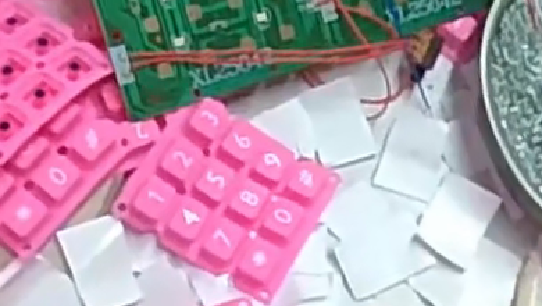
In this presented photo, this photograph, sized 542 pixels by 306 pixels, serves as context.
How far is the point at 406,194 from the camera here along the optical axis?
1.064ft

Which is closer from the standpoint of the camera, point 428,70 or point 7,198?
point 7,198

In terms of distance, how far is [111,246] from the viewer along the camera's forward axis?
30.9cm

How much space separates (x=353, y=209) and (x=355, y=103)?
0.126 feet

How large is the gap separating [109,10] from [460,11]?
125 millimetres

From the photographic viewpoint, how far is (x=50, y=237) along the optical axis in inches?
11.92

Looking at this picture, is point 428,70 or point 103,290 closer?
point 103,290

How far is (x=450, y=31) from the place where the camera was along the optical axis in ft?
1.124

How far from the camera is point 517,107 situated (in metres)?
0.332

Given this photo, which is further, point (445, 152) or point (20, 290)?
point (445, 152)

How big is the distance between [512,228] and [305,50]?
0.306ft

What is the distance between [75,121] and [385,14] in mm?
112

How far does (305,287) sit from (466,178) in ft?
0.229

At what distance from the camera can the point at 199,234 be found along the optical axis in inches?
12.13

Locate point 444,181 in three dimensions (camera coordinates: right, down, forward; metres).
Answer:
(0.059, 0.010, 0.325)

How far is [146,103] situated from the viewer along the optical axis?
0.314m

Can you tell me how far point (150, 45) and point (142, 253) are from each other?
6.7 cm

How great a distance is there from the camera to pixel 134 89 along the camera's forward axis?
31.2 centimetres

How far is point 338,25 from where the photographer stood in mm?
328

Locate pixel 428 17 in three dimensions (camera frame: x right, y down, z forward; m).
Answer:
(0.056, -0.048, 0.339)

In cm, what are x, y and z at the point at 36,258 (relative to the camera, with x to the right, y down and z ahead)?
(-7.3, 3.3, 30.3)
